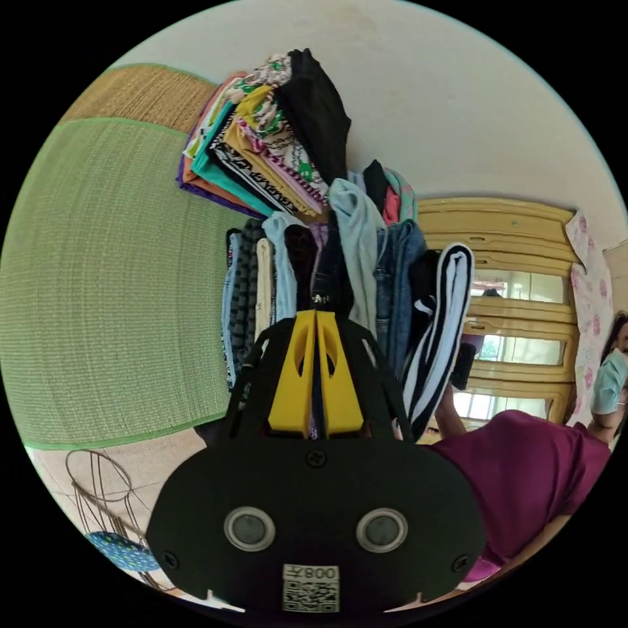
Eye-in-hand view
(1) Please tell me the depth of the point at (245, 454) as seen from the camera. Roughly is fine.
Solution: 0.05m.
(2) Check whether the distance from the camera to the point at (305, 483) is below 0.09m.
Solution: Yes.
(3) Let me know the depth of the point at (384, 472). Roughly is fine.
Solution: 0.04m.
